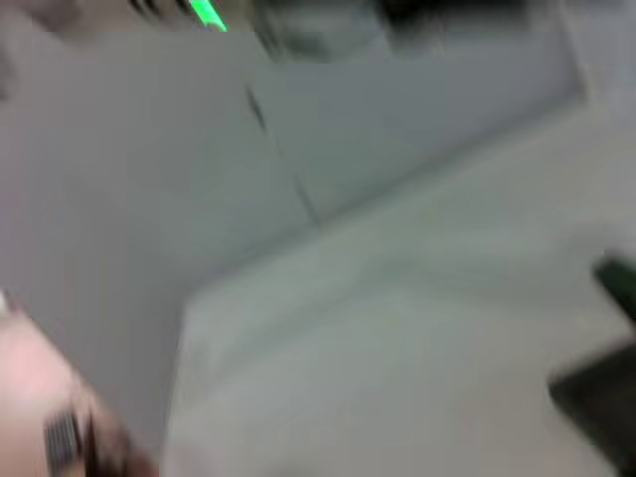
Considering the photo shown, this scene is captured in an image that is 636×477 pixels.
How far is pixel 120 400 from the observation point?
835 millimetres

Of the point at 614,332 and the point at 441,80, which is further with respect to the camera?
the point at 441,80

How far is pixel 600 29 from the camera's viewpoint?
2.368ft

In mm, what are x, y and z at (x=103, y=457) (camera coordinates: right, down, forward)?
(-576, 567, 1584)

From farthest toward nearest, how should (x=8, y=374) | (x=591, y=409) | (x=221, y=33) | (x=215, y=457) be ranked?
(x=8, y=374) → (x=221, y=33) → (x=215, y=457) → (x=591, y=409)

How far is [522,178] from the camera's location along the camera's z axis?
2.323ft

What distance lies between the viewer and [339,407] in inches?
18.12

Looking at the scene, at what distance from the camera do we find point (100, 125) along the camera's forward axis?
2.359 feet

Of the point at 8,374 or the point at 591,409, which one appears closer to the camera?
the point at 591,409

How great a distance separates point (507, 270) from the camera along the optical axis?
1.760ft

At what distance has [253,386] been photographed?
54.0 centimetres

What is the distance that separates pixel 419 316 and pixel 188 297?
15.06 inches

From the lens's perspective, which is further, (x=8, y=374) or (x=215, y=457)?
(x=8, y=374)

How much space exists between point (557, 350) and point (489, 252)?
0.574ft

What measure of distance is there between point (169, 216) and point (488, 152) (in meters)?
0.426

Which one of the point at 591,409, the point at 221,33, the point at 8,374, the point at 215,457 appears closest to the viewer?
the point at 591,409

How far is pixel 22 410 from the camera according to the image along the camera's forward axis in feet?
6.498

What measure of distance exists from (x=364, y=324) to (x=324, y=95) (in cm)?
32.9

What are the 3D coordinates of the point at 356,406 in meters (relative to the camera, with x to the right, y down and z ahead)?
(0.023, 0.125, 0.452)

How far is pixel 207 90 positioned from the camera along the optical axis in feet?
2.392

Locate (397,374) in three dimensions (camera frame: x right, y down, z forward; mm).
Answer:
(56, 104, 468)

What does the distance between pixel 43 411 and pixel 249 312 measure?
153.6 centimetres

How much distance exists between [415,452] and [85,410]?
1665 millimetres
